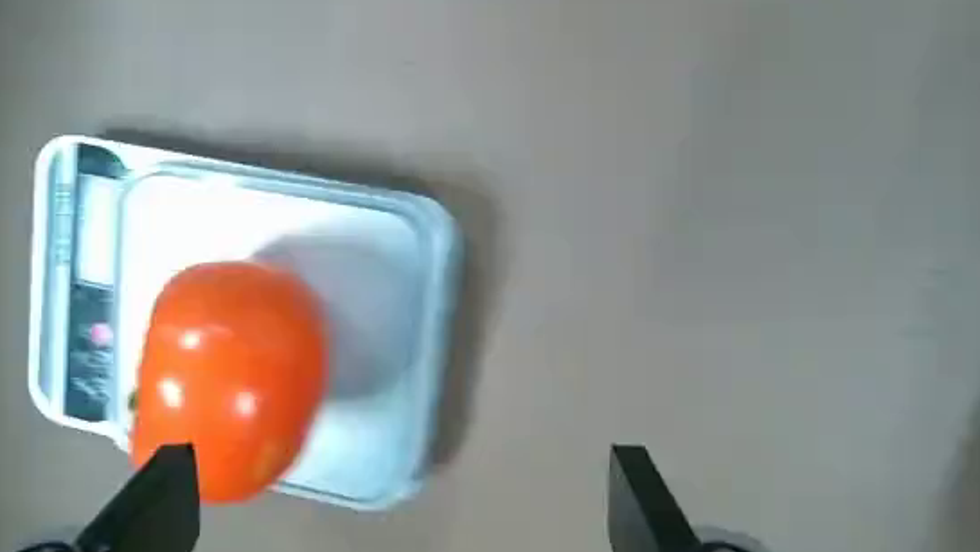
Operator: For the next grasp on the dark control strip at (92, 281), shift left or shift right?
Robot: Left
Operator: What's the distance to the small flat scale at (364, 450) from the camera position? Use centimeters.
Robot: 30.8 centimetres
Operator: Which way should I jog the tool to line it up with the small flat scale at (364, 450), left or right?
Robot: Left
